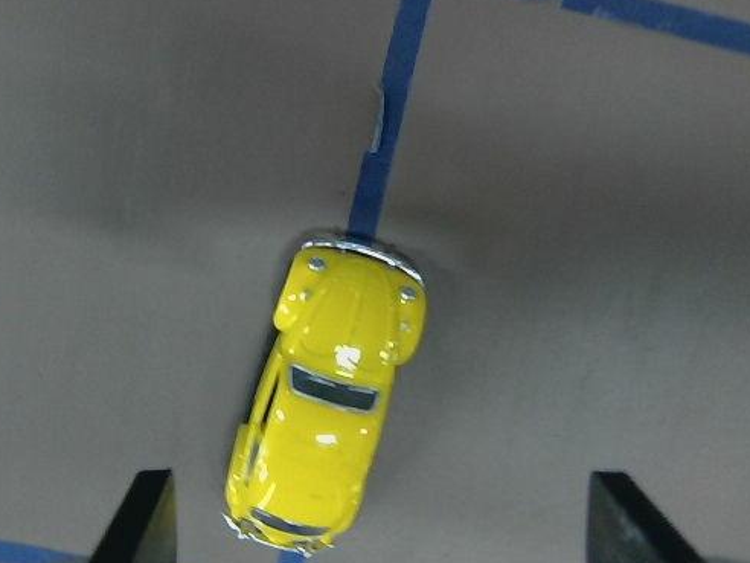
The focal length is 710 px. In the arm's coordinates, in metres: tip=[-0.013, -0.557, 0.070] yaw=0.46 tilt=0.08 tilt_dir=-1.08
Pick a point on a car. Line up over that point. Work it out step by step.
Car: at (351, 310)
Where the gripper would land: (363, 383)
Offset right in the image ≈ -0.003 m
Offset up in the image ≈ 0.021 m
Image right, in the arm's axes = (cos(yaw), sin(yaw)) = (cos(0.46), sin(0.46)) = (0.896, 0.444)
Image up, in the arm's axes = (-sin(yaw), cos(yaw)) = (-0.444, 0.896)
Move = offset right × image right + offset up × image up = -0.003 × (0.896, 0.444) + 0.021 × (-0.444, 0.896) = (-0.012, 0.017) m
New position = tip + move = (-0.013, -0.557) + (-0.012, 0.017) = (-0.025, -0.540) m
Distance to move = √((-0.012)² + 0.017²) = 0.021 m
Lined up before moving (within 0.02 m)? 0.021 ≥ 0.02, so no
